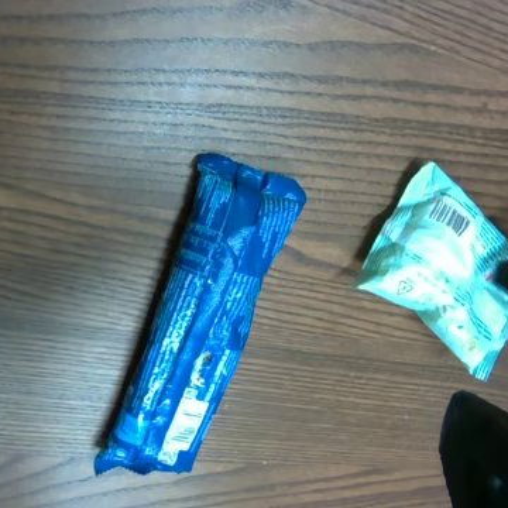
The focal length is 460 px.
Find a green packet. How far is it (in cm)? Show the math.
Location: (440, 247)
Edge pixels: (421, 316), (492, 223)
Size in pixels = sqrt((492 - 421)^2 + (316 - 223)^2) = 117 px
Real size: about 7.2 cm
Distance from the camera = focal length * real size / size in pixels = 460 * 7.2 / 117 = 28.3 cm
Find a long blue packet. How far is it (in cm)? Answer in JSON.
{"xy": [250, 199], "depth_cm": 23.6}
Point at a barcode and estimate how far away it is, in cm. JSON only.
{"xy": [443, 213], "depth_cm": 26.5}
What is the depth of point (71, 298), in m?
0.253
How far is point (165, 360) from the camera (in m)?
0.251
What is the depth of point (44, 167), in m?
0.230
